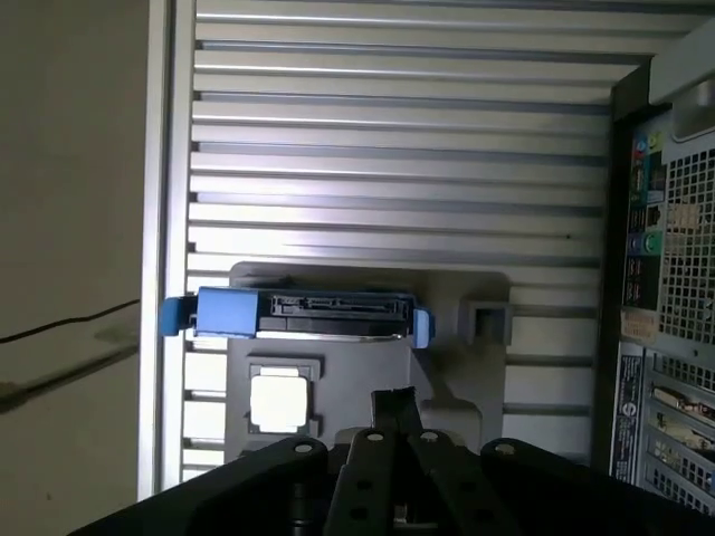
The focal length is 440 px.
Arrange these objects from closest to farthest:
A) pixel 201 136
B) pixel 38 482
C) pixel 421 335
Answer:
pixel 421 335 → pixel 201 136 → pixel 38 482

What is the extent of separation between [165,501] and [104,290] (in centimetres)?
127.7

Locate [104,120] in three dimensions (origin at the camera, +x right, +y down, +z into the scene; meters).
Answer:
(-0.680, -0.416, 1.180)

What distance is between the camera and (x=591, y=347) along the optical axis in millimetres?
355

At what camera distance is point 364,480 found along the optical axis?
0.284ft

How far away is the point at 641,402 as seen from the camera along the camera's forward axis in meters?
0.31

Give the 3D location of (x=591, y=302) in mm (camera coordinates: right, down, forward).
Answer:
(189, 22, 354)

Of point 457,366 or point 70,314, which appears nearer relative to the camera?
point 457,366

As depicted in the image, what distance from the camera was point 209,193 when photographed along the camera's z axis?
351mm

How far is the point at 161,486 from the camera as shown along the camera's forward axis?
35.6cm

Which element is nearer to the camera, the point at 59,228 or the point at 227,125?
the point at 227,125

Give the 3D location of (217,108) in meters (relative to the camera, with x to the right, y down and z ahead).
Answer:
(-0.111, -0.131, 0.348)

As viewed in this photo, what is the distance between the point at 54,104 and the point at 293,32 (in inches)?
46.39

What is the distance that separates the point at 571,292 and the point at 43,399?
135.7cm

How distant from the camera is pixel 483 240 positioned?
350 millimetres

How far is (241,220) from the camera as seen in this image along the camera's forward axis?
34.9 cm

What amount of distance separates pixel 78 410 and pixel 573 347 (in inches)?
50.06

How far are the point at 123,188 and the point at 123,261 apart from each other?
19.7 cm

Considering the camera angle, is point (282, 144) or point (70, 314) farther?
point (70, 314)

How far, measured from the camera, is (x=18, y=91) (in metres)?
1.21

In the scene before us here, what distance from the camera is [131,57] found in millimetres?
1173

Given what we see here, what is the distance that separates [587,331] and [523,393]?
7.2 centimetres

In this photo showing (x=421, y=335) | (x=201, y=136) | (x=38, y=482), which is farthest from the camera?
(x=38, y=482)
